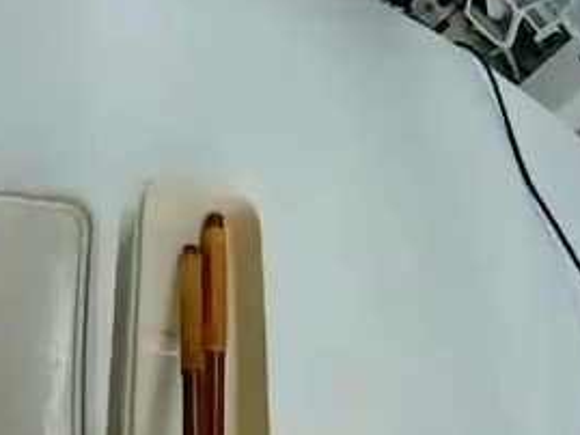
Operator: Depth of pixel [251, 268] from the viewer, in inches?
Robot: 7.4 inches.
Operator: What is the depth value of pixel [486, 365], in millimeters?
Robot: 277 millimeters.
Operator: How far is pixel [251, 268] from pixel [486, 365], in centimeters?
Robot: 19.1 centimeters.
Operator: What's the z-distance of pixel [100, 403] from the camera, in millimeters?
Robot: 146 millimeters.
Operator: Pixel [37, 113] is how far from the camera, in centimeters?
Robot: 19.1 centimeters.
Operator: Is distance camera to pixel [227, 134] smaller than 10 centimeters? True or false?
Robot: False.
